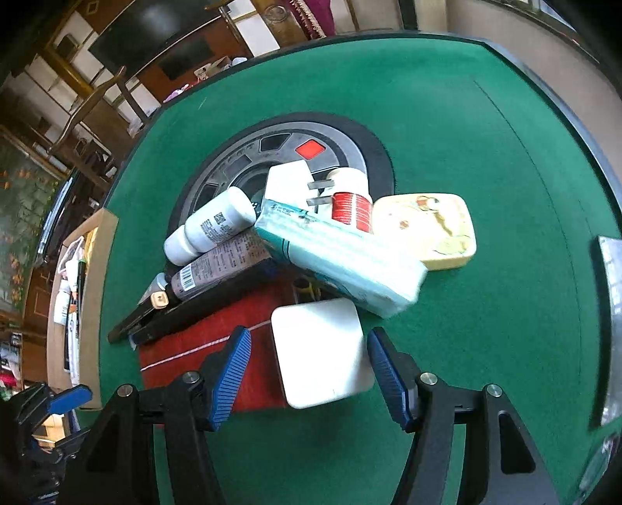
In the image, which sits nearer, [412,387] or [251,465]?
[412,387]

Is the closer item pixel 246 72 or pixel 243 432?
pixel 243 432

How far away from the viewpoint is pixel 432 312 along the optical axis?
0.408 ft

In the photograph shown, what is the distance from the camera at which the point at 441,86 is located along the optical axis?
0.186 m

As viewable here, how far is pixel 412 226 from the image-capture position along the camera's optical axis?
0.123 m

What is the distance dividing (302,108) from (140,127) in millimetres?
2641

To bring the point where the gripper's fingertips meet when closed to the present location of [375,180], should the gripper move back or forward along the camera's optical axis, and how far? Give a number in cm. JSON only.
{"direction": "forward", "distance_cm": 3.6}

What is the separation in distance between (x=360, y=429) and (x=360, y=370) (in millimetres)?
48

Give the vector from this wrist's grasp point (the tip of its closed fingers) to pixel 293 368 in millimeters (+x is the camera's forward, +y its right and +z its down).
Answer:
(-30, -8, 8)

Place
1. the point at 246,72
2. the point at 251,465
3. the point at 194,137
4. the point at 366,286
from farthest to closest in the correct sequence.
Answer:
the point at 246,72 > the point at 194,137 > the point at 251,465 > the point at 366,286

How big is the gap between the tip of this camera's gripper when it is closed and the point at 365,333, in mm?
32

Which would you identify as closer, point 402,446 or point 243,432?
point 402,446

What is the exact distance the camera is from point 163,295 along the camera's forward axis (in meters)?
0.158

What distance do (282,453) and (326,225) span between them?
0.461ft

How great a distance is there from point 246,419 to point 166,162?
0.354m

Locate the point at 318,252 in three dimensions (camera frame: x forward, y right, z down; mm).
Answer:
(93, 4, -6)

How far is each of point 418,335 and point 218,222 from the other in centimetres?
14.9

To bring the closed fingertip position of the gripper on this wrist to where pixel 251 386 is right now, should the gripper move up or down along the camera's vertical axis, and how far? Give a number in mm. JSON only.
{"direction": "down", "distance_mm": 30}

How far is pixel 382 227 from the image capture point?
0.419 feet

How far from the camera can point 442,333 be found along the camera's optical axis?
118 millimetres

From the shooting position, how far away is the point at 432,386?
0.067m

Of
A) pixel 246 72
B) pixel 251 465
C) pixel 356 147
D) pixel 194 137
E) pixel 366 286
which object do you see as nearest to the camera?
pixel 366 286

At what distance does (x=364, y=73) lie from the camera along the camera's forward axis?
0.228 meters

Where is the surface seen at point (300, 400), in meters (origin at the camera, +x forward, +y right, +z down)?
(0.094, -0.003, 0.059)

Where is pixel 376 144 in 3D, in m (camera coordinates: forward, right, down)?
(0.177, 0.058, -0.105)

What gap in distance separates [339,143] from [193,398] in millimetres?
208

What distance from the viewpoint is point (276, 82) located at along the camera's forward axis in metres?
0.281
